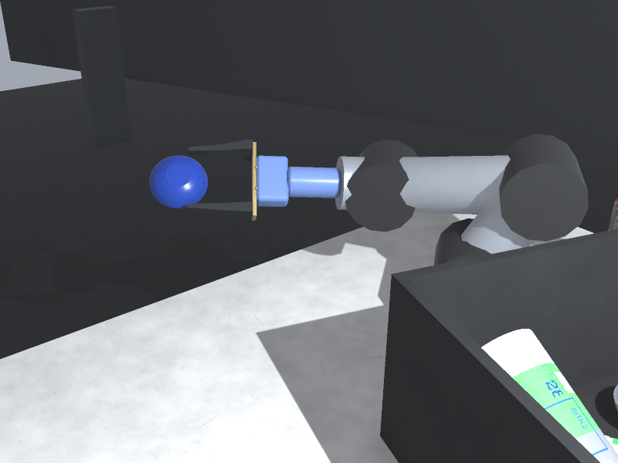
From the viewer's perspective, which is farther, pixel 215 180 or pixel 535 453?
pixel 215 180

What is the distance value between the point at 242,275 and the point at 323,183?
0.774ft

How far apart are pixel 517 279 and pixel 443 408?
0.633 feet

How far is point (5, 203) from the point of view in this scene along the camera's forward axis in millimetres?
2978

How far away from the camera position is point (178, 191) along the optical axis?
1.01 m

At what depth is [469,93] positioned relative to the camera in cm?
381.7

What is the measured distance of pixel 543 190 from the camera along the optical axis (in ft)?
2.84

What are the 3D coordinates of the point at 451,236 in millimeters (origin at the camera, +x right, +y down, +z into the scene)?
(200, 7, 993)

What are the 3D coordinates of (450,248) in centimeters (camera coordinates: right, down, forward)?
(19.3, 2.3, 96.2)

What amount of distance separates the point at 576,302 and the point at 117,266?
1936mm

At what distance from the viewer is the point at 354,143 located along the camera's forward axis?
3.70 m

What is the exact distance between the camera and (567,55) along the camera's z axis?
3518mm

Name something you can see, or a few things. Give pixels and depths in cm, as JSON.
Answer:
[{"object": "bowl", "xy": [178, 181], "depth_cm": 101.4}]

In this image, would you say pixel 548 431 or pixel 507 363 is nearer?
pixel 548 431

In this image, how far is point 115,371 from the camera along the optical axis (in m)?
0.94

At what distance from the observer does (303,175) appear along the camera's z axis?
103.2 cm

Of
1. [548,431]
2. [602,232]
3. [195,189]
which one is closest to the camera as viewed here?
[548,431]

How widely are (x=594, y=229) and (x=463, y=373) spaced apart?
2.40m
